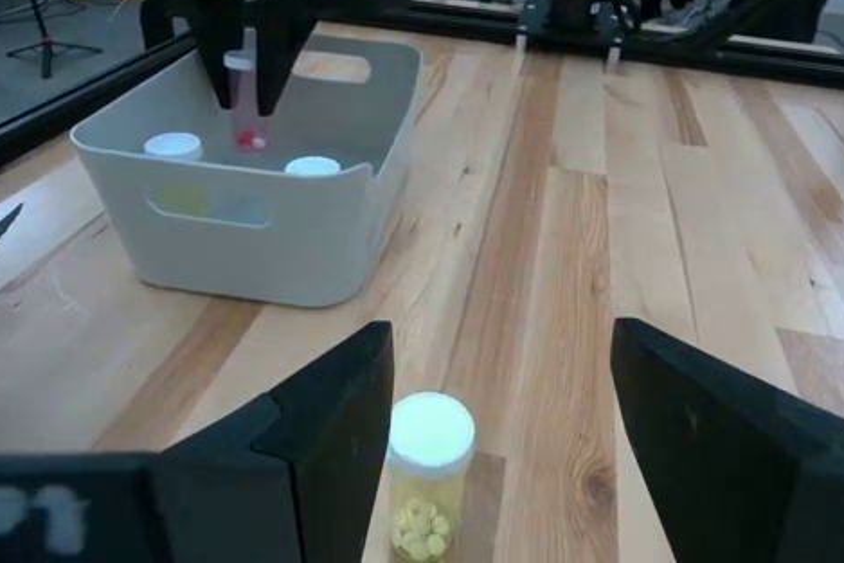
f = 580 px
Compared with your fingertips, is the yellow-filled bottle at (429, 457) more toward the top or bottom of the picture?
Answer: bottom
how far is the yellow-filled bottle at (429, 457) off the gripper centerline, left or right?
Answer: 1.8 centimeters left
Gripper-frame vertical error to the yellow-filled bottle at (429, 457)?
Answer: 6.4 centimeters down
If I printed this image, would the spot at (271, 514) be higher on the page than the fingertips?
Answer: no
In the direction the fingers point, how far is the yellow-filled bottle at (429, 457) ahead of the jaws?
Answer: about 4.6 centimeters
